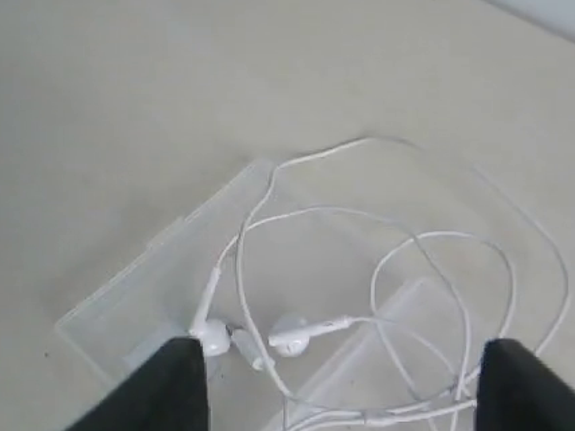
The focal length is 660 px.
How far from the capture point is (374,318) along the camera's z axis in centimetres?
26.7

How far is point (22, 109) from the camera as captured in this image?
364 mm

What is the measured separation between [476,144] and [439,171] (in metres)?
0.024

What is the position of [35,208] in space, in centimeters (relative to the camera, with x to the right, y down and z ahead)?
(-11.8, -0.3, 32.5)

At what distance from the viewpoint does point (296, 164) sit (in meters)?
0.321

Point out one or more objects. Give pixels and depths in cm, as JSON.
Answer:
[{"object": "case", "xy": [143, 296], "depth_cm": 29.1}]

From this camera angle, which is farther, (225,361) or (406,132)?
(406,132)

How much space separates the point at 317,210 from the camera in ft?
0.999

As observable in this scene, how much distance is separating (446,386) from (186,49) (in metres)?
0.233

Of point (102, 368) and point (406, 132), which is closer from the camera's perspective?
point (102, 368)

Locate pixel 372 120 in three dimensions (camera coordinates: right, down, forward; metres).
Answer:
(0.043, -0.048, 0.331)

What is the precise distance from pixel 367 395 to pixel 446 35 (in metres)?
0.207

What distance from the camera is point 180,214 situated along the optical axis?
31.2 centimetres

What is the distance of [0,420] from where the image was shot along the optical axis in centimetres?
27.0

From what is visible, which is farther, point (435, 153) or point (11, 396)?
point (435, 153)

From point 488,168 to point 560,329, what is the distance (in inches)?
3.31

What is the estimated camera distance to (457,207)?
11.65 inches

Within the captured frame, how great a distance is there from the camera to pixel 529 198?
0.964 feet
